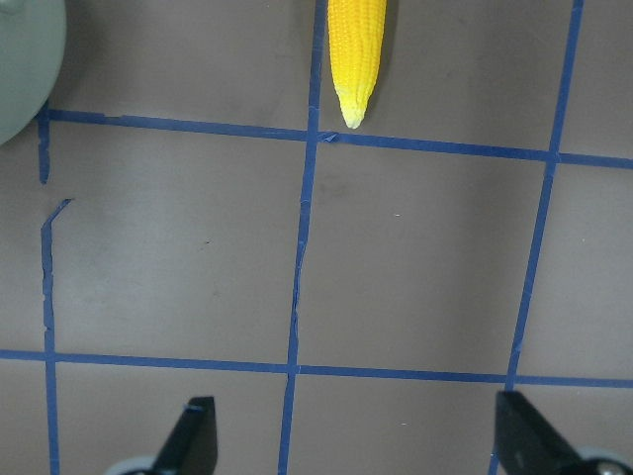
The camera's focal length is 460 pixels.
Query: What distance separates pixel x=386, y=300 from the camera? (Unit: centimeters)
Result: approximately 46.8 centimeters
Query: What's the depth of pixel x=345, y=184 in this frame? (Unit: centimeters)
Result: approximately 44.1 centimeters
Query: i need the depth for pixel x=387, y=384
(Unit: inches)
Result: approximately 19.2 inches
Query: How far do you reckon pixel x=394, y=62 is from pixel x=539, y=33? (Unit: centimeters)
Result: approximately 13.7 centimeters
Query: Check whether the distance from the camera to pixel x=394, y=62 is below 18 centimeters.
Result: nope
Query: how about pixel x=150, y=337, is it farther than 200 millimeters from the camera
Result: yep
